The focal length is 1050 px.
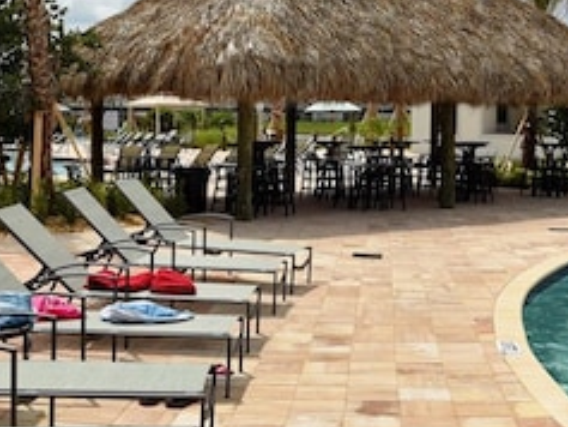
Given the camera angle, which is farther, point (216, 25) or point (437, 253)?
point (216, 25)

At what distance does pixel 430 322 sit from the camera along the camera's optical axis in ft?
26.3

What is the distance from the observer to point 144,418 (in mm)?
5517

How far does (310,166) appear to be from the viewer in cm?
2428

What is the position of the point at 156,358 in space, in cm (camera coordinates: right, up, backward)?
(-80, -91, -668)

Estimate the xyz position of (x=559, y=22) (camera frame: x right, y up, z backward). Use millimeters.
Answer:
(5654, 3911, -21234)

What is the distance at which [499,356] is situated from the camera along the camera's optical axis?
22.7 ft

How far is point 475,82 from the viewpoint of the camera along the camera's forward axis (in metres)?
16.8

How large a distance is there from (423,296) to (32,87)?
24.3 ft

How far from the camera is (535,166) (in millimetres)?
20854

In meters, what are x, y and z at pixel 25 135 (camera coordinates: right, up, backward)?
(-3.65, 1.10, -14.77)

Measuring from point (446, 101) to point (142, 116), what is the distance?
1178 inches

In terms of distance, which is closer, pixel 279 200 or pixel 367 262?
pixel 367 262

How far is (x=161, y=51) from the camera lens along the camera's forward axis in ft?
50.3

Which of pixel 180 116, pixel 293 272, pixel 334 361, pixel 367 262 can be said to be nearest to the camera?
pixel 334 361

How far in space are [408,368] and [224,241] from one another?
441 centimetres

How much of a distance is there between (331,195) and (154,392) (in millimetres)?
15039

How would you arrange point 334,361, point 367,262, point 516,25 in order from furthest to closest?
point 516,25
point 367,262
point 334,361

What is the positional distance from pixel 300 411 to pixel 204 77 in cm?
948

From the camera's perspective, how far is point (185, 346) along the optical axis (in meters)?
7.21

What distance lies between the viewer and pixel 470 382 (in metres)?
6.23

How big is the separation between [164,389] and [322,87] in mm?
10693
